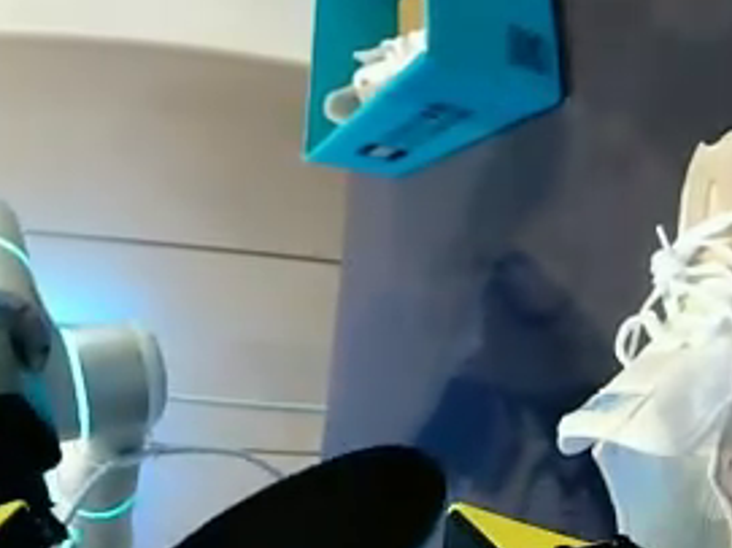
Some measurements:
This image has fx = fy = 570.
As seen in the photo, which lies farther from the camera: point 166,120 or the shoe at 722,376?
That's point 166,120.
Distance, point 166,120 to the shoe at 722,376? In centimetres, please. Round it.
About 177 cm apart.
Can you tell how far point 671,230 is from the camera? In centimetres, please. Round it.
Around 36 cm.
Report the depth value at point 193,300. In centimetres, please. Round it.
195 cm.
